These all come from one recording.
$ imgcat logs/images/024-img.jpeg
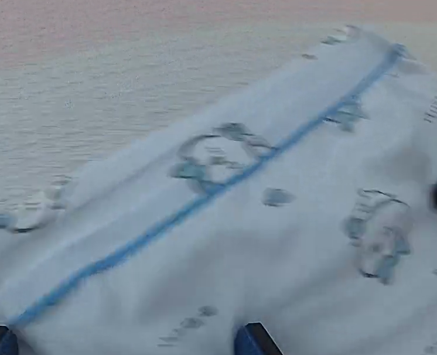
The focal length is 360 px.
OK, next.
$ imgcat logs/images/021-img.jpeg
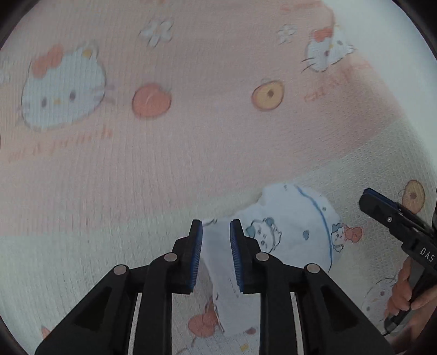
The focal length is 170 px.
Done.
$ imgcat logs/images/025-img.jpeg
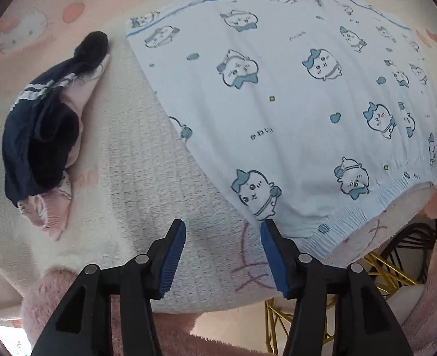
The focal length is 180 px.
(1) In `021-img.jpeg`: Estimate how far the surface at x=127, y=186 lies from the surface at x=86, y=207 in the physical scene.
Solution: 0.062m
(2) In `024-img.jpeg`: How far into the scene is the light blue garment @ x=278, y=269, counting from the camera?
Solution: 0.130m
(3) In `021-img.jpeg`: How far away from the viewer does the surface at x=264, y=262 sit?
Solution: 0.073m
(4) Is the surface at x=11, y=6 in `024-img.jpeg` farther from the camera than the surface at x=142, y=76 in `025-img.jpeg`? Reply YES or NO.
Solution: YES
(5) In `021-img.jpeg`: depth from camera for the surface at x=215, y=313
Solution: 0.148m
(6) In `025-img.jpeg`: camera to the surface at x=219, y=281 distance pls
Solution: 0.118m
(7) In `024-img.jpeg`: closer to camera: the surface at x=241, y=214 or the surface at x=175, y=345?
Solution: the surface at x=175, y=345
